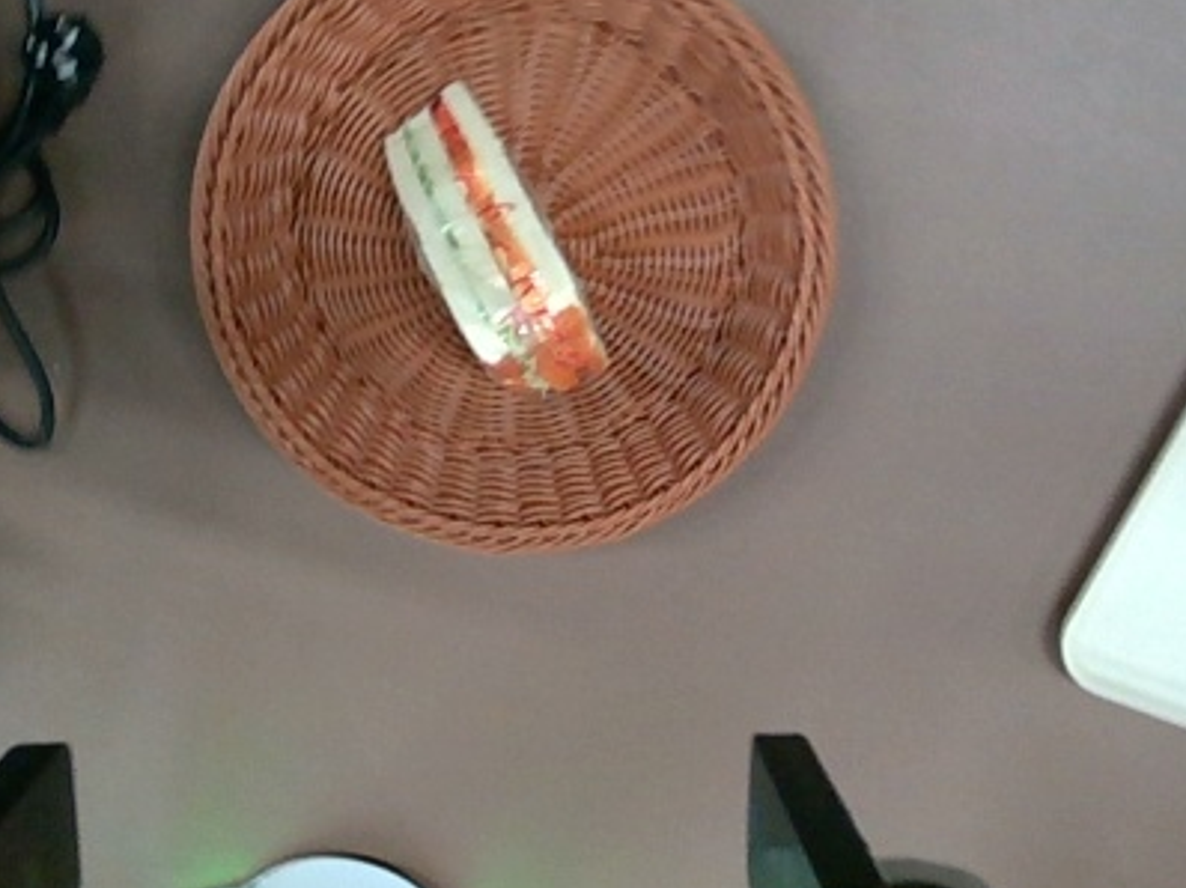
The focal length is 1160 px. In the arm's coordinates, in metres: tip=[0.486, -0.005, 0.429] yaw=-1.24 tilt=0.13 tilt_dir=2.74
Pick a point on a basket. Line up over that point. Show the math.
Basket: pixel (657, 129)
Spot straight below the gripper: (607, 253)
Offset right in the image ~ 0.023 m
Offset up in the image ~ 0.059 m
Image right, in the arm's axes = (cos(yaw), sin(yaw)) = (cos(-1.24), sin(-1.24)) = (0.325, -0.946)
Image up, in the arm's axes = (-sin(yaw), cos(yaw)) = (0.946, 0.325)
Move = offset right * image right + offset up * image up = 0.023 * (0.325, -0.946) + 0.059 * (0.946, 0.325) = (0.063, -0.003) m
Target = tip + move = (0.486, -0.005) + (0.063, -0.003) = (0.549, -0.008) m
Length of the move = sqrt(0.063**2 + (-0.003)**2) = 0.063 m
Lined up before the move (within 0.02 m)? 0.063 >= 0.02, so no
